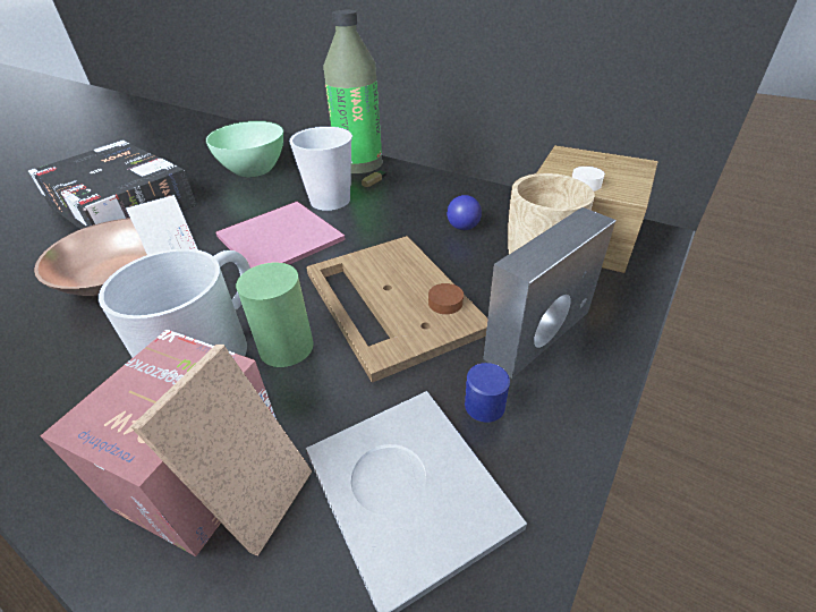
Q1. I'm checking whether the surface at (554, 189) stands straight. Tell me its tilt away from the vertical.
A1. approx. 1 deg

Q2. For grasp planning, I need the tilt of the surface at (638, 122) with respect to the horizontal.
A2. approx. 90 deg

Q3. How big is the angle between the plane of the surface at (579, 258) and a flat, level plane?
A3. approx. 90 deg

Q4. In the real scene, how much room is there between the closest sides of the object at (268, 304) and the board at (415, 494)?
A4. approx. 9 cm

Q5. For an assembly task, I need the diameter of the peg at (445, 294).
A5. approx. 3 cm

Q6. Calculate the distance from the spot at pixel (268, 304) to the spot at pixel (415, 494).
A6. approx. 17 cm

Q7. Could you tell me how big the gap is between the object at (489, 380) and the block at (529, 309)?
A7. approx. 2 cm

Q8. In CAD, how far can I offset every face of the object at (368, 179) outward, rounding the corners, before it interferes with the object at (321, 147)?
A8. approx. 3 cm

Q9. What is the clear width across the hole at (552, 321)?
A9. approx. 5 cm

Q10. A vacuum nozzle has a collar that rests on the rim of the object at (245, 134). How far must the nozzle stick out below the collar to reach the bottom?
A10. approx. 5 cm

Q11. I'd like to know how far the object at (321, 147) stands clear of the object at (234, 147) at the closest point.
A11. approx. 8 cm

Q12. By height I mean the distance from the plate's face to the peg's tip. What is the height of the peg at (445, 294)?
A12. approx. 1 cm

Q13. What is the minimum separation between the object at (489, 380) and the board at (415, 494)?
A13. approx. 2 cm

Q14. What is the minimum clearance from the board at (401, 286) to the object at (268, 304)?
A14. approx. 3 cm

